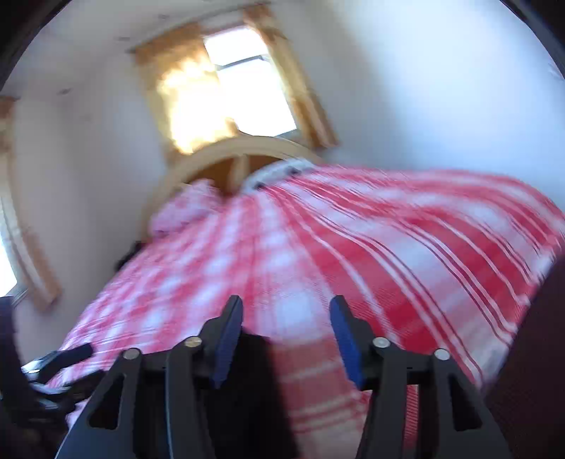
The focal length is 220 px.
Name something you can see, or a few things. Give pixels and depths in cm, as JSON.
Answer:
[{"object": "pants", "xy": [258, 381], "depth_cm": 18.0}, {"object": "bed cover", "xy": [388, 254], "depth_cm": 26.5}]

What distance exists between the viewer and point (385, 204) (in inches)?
19.13

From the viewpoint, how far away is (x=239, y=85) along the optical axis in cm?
158.3

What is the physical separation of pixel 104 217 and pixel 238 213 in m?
1.755

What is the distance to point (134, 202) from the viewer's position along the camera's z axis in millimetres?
1705

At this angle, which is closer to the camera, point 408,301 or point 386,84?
point 408,301

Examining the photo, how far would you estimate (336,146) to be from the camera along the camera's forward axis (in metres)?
1.734

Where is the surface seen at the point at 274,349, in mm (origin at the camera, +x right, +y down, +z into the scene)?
(-10, 116, 215)

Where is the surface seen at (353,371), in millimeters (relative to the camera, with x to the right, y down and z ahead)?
(26, 49, 70)

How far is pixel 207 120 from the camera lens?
1.603 m

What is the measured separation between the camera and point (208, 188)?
140.6 centimetres

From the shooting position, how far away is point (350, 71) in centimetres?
158.7

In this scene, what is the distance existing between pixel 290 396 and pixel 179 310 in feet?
1.054

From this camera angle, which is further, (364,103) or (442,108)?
(364,103)

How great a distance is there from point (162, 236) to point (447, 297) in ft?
5.126

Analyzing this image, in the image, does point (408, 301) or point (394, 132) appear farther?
point (394, 132)

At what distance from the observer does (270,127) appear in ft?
5.873

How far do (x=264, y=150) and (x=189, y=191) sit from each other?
0.730 metres
